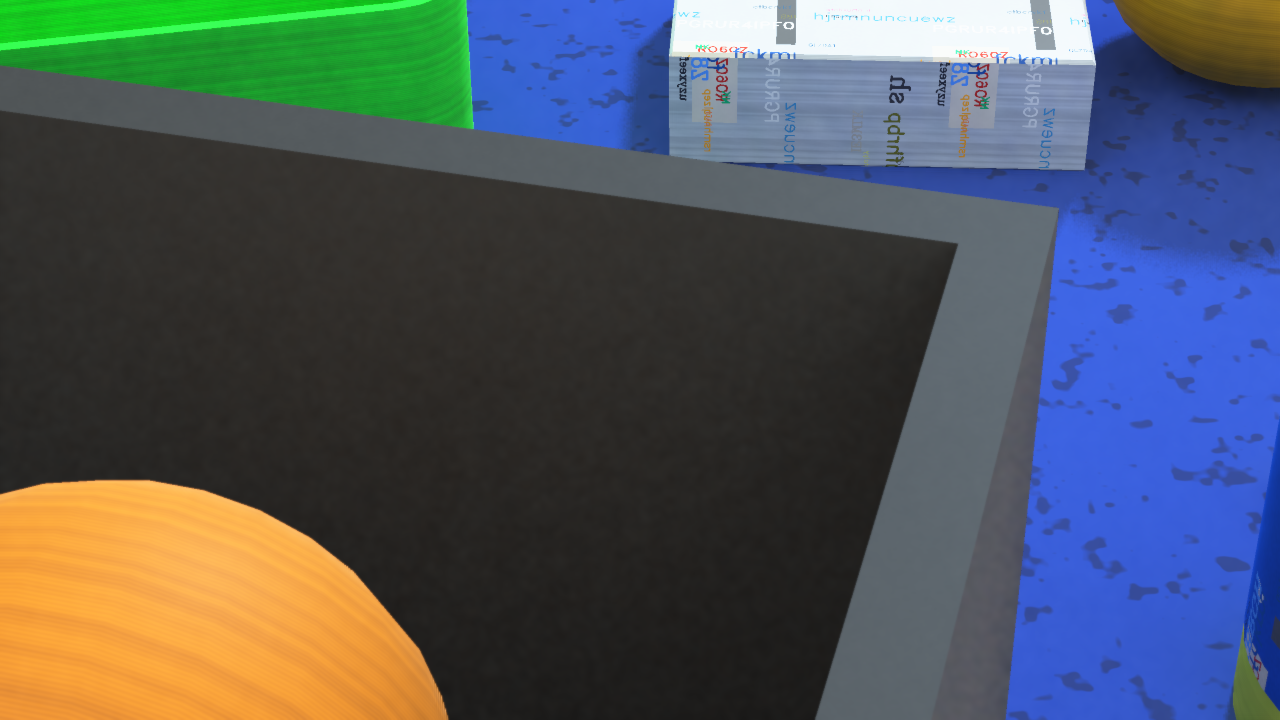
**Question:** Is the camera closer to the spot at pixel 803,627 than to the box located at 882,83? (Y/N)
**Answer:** Y

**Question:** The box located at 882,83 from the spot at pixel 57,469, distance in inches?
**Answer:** 8.9 inches

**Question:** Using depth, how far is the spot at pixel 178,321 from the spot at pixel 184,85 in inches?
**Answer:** 5.3 inches

